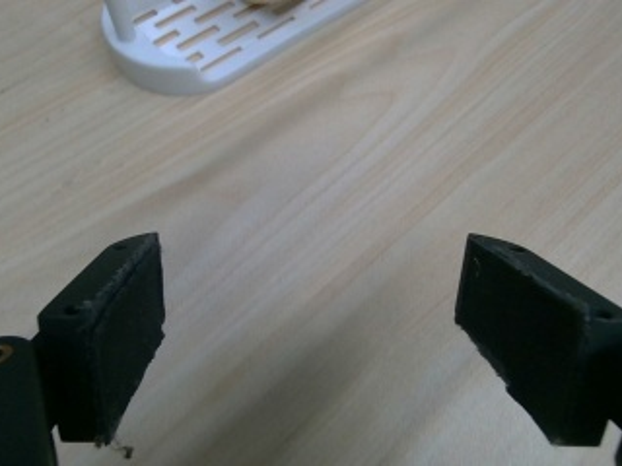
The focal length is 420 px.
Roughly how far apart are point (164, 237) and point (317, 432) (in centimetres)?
8.2

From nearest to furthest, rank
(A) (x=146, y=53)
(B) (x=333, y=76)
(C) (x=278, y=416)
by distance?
(C) (x=278, y=416) → (A) (x=146, y=53) → (B) (x=333, y=76)

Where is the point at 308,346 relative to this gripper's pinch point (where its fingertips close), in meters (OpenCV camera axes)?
(-0.001, 0.029, 0.022)

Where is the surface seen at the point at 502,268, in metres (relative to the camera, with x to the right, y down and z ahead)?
(0.038, 0.007, 0.088)

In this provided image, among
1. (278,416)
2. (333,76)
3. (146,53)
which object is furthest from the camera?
(333,76)

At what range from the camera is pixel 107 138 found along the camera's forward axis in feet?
0.530

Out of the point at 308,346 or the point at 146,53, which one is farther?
the point at 146,53

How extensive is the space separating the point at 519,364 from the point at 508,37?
176mm

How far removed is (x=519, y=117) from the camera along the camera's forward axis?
185mm

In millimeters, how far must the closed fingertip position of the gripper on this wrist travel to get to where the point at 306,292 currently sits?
32

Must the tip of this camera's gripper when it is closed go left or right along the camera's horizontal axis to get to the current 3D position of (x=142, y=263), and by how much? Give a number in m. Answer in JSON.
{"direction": "left", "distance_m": 0.034}

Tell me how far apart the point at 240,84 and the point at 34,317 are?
0.120m

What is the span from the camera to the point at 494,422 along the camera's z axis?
13.3 centimetres

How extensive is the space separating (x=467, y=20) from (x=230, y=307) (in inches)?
6.96

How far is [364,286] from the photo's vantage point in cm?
14.6

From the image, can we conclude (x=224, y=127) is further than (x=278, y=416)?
Yes

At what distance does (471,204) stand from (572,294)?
0.305ft

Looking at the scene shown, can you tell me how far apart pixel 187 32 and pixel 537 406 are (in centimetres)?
19.1

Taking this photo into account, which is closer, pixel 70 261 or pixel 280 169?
pixel 70 261

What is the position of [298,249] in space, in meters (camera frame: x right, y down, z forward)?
(-0.005, 0.006, 0.150)

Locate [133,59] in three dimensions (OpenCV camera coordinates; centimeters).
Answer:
(-7.1, -6.9, 16.1)

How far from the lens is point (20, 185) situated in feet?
0.489

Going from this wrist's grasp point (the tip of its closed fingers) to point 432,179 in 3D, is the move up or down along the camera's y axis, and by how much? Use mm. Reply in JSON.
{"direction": "up", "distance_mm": 28}

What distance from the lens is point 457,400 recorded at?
13.4 cm

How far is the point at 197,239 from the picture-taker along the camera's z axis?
0.147 metres

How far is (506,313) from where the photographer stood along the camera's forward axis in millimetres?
87

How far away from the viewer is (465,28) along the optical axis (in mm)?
206
